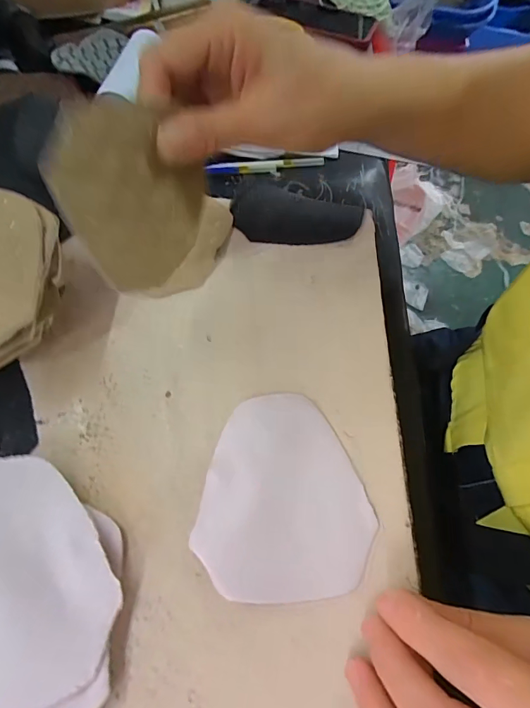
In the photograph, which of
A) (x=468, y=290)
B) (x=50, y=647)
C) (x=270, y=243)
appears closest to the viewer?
(x=50, y=647)

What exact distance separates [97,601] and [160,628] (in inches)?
1.20

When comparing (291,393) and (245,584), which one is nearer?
(245,584)

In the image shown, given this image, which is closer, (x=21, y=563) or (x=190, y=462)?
(x=21, y=563)

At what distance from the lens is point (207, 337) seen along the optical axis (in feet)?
0.854

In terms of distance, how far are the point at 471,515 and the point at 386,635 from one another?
17.2cm

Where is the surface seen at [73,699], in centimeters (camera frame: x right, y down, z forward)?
(-7.5, 13.6, 16.0)

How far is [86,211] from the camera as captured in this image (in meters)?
0.180

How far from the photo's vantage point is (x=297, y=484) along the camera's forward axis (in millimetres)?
210

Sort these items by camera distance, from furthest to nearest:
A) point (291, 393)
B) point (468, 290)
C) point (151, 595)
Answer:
point (468, 290) > point (291, 393) > point (151, 595)

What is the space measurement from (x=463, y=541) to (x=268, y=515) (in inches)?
7.73

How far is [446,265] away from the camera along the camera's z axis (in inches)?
54.86

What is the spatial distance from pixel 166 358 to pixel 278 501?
108mm

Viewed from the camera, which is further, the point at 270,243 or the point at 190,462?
the point at 270,243

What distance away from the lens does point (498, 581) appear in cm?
27.9

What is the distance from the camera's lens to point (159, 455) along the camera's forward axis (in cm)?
22.1

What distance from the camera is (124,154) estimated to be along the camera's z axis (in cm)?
18.9

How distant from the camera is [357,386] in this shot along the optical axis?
9.84 inches

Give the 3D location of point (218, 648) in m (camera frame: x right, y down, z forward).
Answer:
(-0.021, 0.131, 0.180)

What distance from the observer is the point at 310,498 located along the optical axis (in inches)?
8.17

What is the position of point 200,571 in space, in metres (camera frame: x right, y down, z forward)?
(-0.031, 0.104, 0.194)

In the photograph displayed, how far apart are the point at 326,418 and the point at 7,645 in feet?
0.575

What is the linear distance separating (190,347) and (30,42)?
1.435ft
